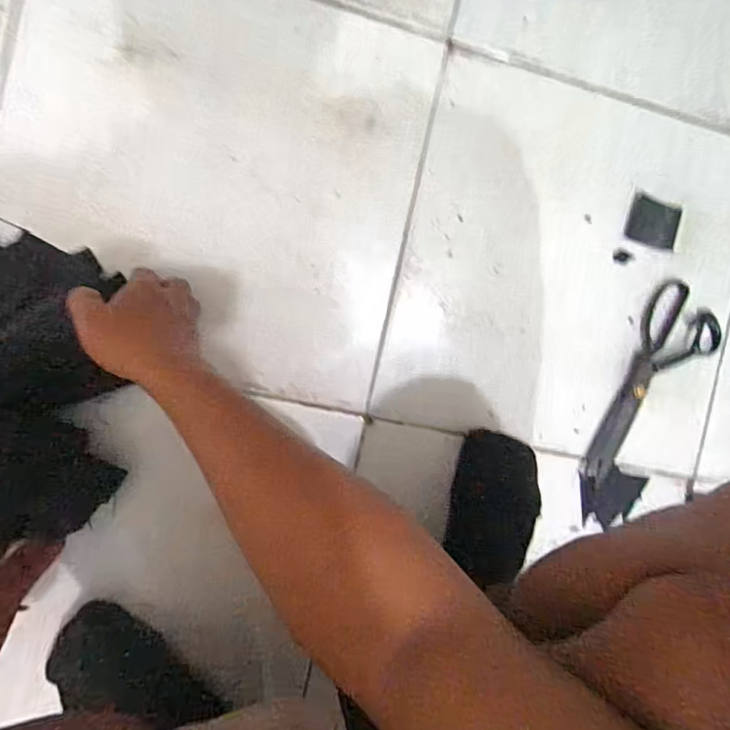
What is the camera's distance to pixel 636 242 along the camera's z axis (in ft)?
1.660

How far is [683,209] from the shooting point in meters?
0.504

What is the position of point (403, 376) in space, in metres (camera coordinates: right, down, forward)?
(0.041, 0.009, 0.501)

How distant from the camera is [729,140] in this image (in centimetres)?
50.5

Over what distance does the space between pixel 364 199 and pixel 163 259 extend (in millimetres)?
202

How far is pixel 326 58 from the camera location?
1.447 feet

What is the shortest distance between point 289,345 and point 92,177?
0.794 feet

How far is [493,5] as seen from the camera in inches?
17.83

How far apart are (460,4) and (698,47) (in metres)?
0.273

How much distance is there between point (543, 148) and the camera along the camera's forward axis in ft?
1.567

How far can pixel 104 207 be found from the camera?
43.7 cm

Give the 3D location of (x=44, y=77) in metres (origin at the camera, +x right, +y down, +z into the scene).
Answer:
(-0.294, -0.265, 0.416)

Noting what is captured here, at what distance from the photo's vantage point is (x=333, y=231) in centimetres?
46.6

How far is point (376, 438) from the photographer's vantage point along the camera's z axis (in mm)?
501

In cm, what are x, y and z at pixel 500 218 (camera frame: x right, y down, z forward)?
(14.3, -15.7, 48.6)

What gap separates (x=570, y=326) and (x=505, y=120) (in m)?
0.231

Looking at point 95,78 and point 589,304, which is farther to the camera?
point 589,304

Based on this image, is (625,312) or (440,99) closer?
(440,99)

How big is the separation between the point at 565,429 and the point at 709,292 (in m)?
0.228

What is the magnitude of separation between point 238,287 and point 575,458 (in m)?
0.407
